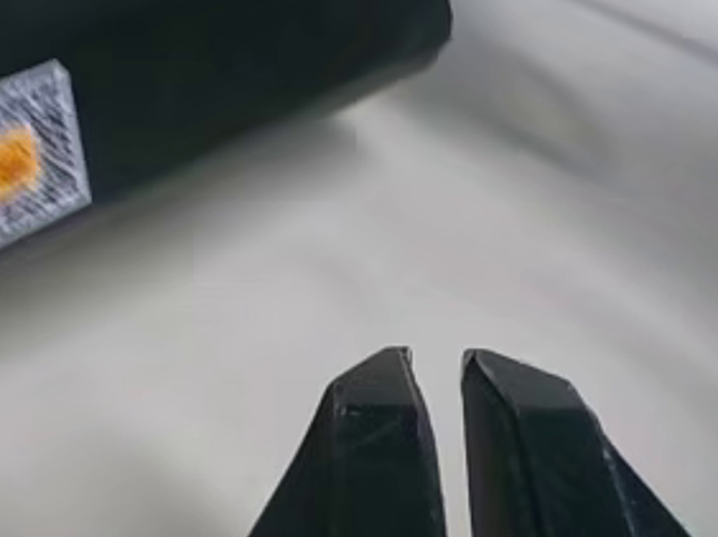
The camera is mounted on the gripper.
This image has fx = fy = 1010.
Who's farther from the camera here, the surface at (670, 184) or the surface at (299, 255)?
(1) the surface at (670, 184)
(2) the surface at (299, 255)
1
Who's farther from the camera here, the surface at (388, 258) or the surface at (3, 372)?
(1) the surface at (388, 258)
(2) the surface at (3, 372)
1
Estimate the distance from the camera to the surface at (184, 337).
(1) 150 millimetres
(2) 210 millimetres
2
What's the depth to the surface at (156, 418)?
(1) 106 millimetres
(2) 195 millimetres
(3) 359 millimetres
2
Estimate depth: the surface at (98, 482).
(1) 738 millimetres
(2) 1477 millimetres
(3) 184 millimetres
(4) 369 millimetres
3
